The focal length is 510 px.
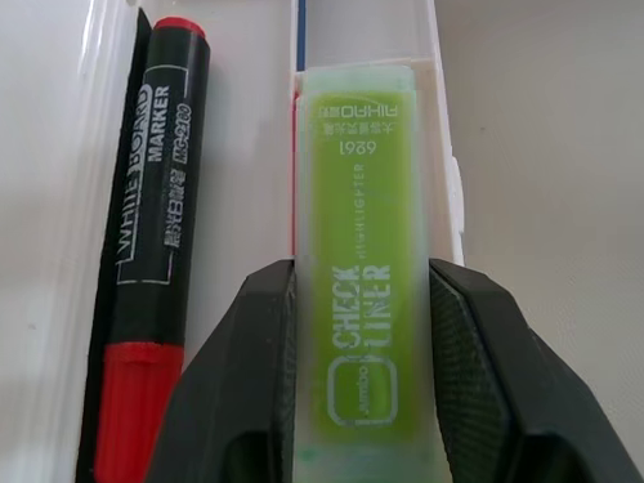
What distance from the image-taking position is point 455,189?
4.49 inches

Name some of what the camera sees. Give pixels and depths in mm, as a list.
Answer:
- tray divider (295, 3): 129 mm
- lime-green marker (358, 249): 90 mm

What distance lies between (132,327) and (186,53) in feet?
0.230

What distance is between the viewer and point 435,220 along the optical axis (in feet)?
0.365

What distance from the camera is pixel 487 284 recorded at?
81 mm

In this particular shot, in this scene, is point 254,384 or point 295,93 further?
point 295,93

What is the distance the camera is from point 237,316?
0.075 meters

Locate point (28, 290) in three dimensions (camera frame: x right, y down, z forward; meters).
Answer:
(-0.064, 0.011, 0.111)

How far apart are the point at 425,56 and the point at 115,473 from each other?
0.114 metres

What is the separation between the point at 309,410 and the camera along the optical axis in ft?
0.280

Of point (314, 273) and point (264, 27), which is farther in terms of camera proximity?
point (264, 27)

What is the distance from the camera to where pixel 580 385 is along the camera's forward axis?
2.42 inches

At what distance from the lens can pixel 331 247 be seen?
9.1 centimetres

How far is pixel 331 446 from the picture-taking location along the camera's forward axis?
84 mm

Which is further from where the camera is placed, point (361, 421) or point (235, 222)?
point (235, 222)

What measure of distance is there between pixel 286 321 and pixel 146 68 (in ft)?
0.284

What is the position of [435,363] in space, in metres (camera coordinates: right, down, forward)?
(0.019, 0.021, 0.086)

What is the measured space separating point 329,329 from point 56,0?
110 mm
